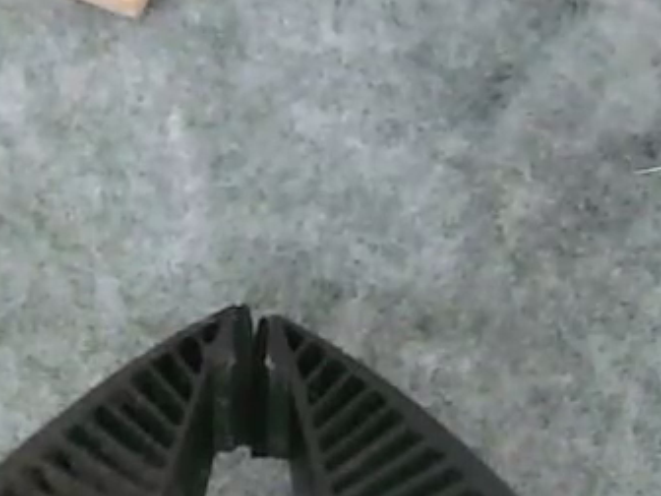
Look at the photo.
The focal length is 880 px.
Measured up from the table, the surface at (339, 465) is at 1.4 inches.
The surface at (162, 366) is 0.8 inches above the table.
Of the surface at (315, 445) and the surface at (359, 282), the surface at (359, 282) is lower.
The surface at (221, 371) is 0.9 inches above the table.
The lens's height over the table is 5.3 inches.
